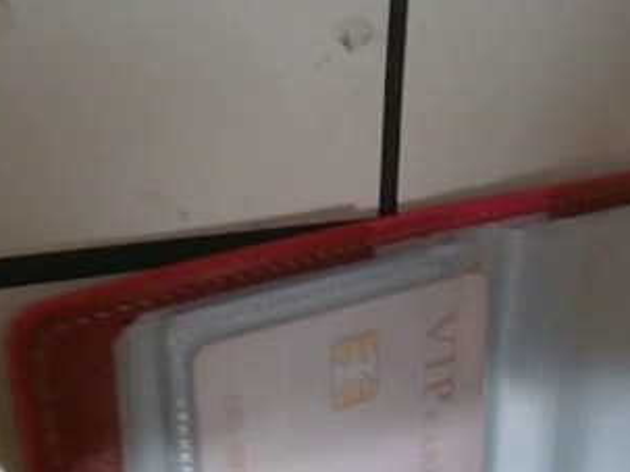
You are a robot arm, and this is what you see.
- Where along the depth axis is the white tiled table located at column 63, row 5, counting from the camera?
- 100 millimetres
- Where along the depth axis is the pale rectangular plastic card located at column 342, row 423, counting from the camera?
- 126 millimetres
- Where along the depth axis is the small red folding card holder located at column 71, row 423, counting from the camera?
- 101 millimetres
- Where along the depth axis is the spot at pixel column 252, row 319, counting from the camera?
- 113 millimetres
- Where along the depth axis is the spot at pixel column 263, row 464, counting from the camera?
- 119 millimetres
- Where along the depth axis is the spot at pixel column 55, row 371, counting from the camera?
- 99 millimetres
